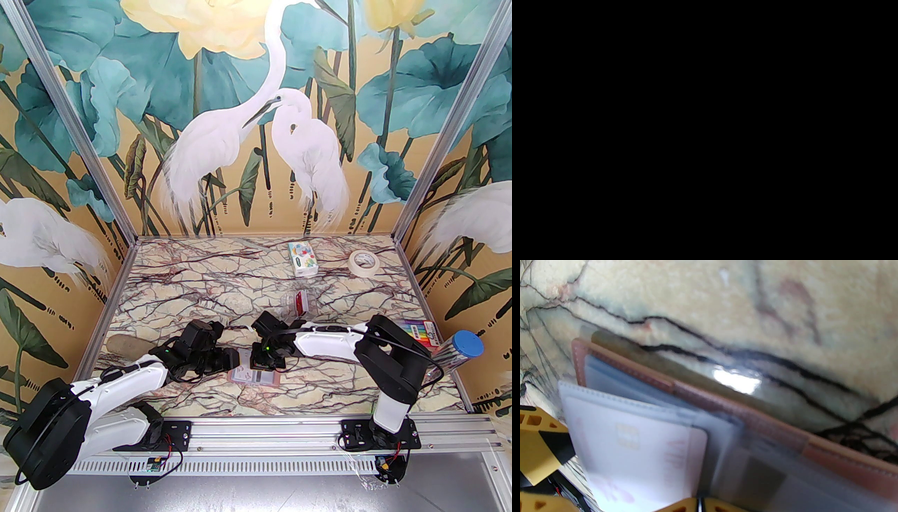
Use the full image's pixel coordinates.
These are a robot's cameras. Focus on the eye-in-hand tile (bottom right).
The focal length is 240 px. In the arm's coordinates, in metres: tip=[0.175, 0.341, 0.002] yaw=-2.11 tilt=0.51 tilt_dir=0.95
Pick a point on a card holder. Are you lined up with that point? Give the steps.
Card holder: pixel (742, 414)
Where the gripper would land: (710, 485)
Error right in the image ≈ 0.011 m
Error up in the image ≈ 0.044 m
Image right, in the arm's axes = (cos(yaw), sin(yaw)) = (cos(-2.11), sin(-2.11)) = (-0.513, -0.858)
Image up, in the arm's axes = (-sin(yaw), cos(yaw)) = (0.858, -0.513)
Move = error right × image right + error up × image up = 0.011 × (-0.513, -0.858) + 0.044 × (0.858, -0.513) = (0.032, -0.032) m
New position = tip + move = (0.175, 0.341) + (0.032, -0.032) = (0.207, 0.309) m
Length of the move = √(0.032² + (-0.032)²) = 0.045 m
Lined up (within 0.02 m)? 0.045 ≥ 0.02, so no
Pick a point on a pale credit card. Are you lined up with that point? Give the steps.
Pale credit card: pixel (641, 449)
Where the gripper would land: (710, 485)
Error right in the image ≈ -0.019 m
Error up in the image ≈ 0.025 m
Image right, in the arm's axes = (cos(yaw), sin(yaw)) = (cos(-2.11), sin(-2.11)) = (-0.513, -0.858)
Image up, in the arm's axes = (-sin(yaw), cos(yaw)) = (0.858, -0.513)
Move = error right × image right + error up × image up = -0.019 × (-0.513, -0.858) + 0.025 × (0.858, -0.513) = (0.031, 0.003) m
New position = tip + move = (0.175, 0.341) + (0.031, 0.003) = (0.206, 0.344) m
Length of the move = √(0.031² + 0.003²) = 0.031 m
Lined up (within 0.02 m)? 0.031 ≥ 0.02, so no
